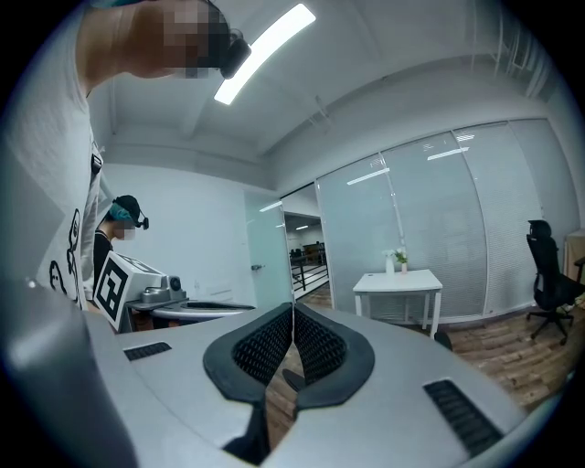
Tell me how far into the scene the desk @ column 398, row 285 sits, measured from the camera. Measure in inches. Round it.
40 in
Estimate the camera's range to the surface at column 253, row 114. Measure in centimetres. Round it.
180 cm
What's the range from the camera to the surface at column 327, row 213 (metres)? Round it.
2.07 m
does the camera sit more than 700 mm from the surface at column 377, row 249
yes
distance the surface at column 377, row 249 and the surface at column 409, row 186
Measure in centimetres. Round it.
88 cm
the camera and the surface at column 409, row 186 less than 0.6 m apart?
no
